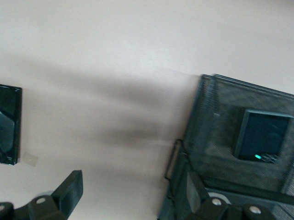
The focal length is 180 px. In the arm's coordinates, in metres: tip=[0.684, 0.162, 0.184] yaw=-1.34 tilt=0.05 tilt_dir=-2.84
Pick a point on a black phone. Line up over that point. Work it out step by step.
Black phone: at (262, 135)
Where the gripper would land: (141, 124)
Gap right in the picture ≈ 0.190 m
Gap up in the picture ≈ 0.000 m
Picture right, in the arm's axes = (cos(yaw), sin(yaw)) = (cos(-1.34), sin(-1.34)) = (0.229, -0.973)
Picture up, in the arm's axes = (-sin(yaw), cos(yaw)) = (0.973, 0.229)
Move = gap right × picture right + gap up × picture up = 0.190 × (0.229, -0.973) + 0.000 × (0.973, 0.229) = (0.044, -0.185) m
Target = tip + move = (0.684, 0.162) + (0.044, -0.185) = (0.728, -0.023) m
Length of the move = √(0.044² + (-0.185)²) = 0.190 m
Lined up to begin with (within 0.02 m)? 0.190 ≥ 0.02, so no
